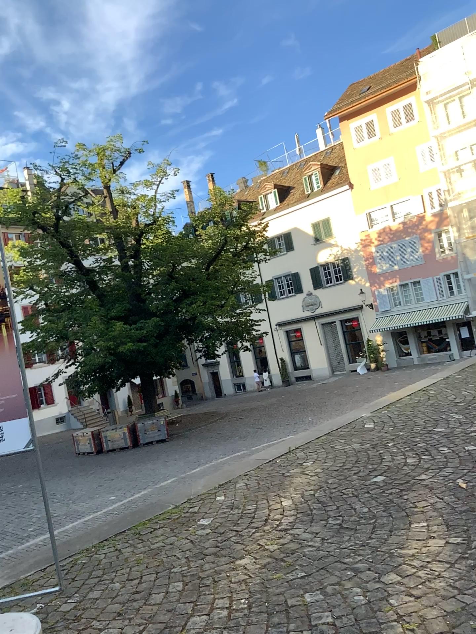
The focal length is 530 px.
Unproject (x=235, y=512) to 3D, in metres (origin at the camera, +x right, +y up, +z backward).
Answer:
(-0.01, -1.48, -3.88)

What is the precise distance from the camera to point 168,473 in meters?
4.96

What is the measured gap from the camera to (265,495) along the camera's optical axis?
4129mm

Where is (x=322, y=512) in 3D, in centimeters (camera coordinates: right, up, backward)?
(57, -136, -356)

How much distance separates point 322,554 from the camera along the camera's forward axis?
2934mm

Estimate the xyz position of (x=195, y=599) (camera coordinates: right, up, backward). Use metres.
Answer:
(-0.21, -1.47, -2.69)

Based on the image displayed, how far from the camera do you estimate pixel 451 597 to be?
92.4 inches

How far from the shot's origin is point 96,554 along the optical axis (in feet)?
11.5

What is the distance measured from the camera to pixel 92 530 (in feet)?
12.1

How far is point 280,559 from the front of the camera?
2.97m

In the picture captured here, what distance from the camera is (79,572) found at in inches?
130

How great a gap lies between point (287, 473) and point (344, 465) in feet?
1.61

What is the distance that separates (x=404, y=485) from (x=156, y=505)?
76.0 inches

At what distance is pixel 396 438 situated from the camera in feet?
16.2
